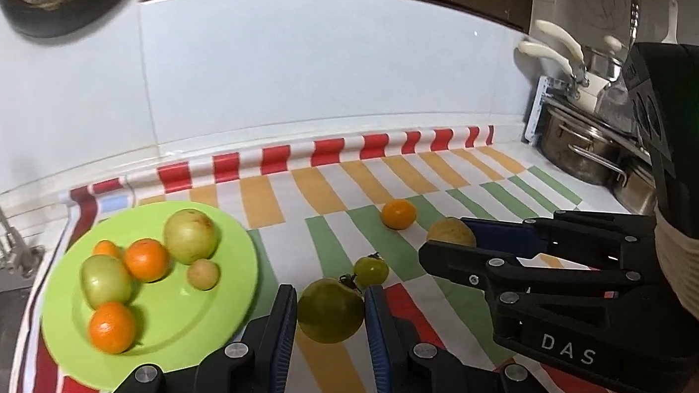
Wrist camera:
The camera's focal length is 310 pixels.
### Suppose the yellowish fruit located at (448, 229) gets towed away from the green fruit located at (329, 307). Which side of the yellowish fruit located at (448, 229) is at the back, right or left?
Left.

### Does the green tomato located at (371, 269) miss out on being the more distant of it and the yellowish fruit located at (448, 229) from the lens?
No.

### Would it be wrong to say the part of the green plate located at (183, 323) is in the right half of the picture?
Yes.

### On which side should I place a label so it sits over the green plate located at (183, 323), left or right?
Left.

